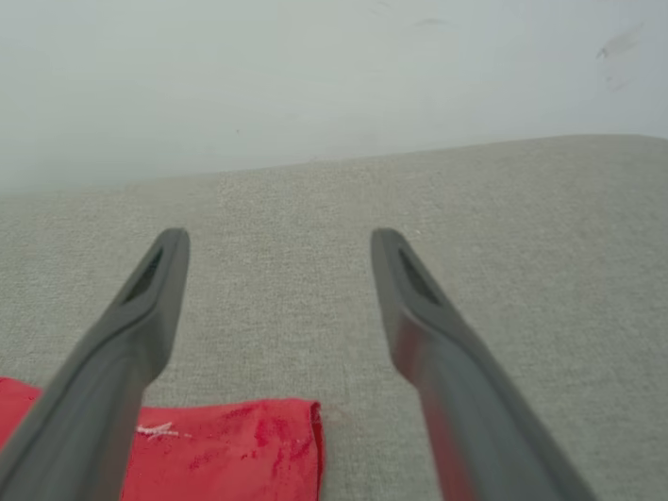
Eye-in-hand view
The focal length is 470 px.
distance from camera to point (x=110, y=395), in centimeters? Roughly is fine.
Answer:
Somewhere near 7 centimeters.
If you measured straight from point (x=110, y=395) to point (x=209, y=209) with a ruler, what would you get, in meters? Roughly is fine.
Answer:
~0.31 meters
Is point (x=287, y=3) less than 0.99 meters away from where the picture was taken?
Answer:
yes
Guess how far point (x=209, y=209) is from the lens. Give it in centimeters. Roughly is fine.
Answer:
About 36 centimeters.
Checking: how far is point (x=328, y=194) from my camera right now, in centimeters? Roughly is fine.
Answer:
It's about 37 centimeters away.
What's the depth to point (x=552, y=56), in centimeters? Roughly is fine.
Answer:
Estimated at 52 centimeters.
